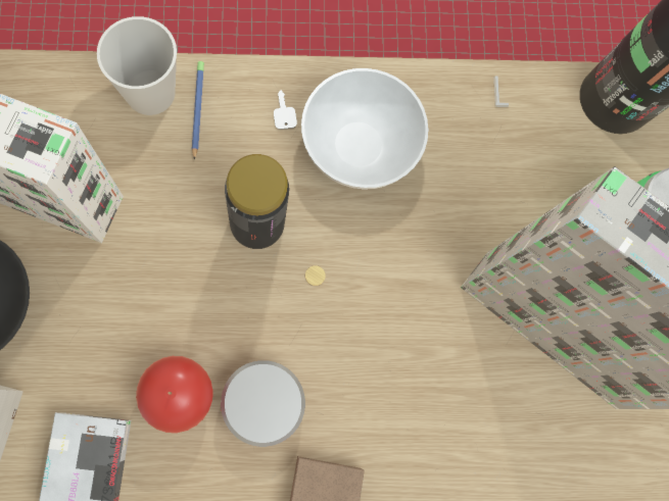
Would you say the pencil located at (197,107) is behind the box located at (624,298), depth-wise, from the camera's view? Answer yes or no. Yes
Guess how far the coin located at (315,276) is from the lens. 764 millimeters
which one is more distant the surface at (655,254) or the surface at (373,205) The surface at (373,205)
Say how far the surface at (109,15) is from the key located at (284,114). 887 millimeters
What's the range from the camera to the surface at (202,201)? 771 millimeters
